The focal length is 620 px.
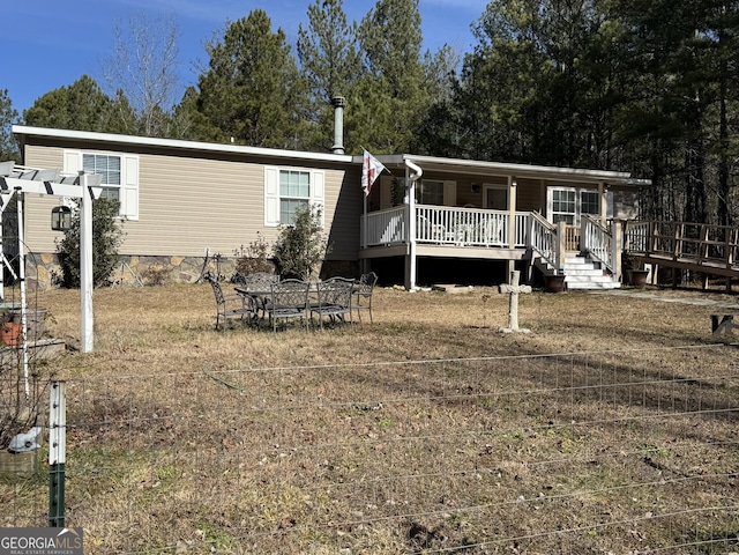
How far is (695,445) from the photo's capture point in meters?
4.03

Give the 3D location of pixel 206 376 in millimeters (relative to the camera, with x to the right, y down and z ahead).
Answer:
(-1501, 907, 5695)

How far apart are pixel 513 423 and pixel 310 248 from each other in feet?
37.7

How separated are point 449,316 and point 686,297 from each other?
597 cm

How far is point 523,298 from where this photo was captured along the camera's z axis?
42.4ft

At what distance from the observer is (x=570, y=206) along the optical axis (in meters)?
18.4

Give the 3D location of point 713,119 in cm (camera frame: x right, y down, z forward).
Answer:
(1209, -555, 2181)

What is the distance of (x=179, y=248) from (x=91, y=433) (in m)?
11.2

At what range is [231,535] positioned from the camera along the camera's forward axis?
289cm

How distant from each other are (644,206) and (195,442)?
28.2 meters

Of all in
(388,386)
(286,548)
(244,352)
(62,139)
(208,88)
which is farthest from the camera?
(208,88)

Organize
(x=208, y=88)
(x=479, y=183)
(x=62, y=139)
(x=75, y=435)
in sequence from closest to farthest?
(x=75, y=435)
(x=62, y=139)
(x=479, y=183)
(x=208, y=88)

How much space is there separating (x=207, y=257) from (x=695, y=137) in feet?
49.1

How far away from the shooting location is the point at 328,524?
2.99 metres

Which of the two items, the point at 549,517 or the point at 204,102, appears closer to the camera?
the point at 549,517

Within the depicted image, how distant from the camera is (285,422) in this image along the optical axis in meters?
4.46

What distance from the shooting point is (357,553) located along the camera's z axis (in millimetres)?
2734

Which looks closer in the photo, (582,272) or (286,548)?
(286,548)

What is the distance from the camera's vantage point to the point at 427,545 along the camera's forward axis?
2799mm

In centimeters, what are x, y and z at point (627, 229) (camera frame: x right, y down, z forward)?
(670, -124, 1609)

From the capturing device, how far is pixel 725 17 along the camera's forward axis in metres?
16.2

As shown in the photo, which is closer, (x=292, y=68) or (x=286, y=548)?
(x=286, y=548)

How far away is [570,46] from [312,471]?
80.2ft
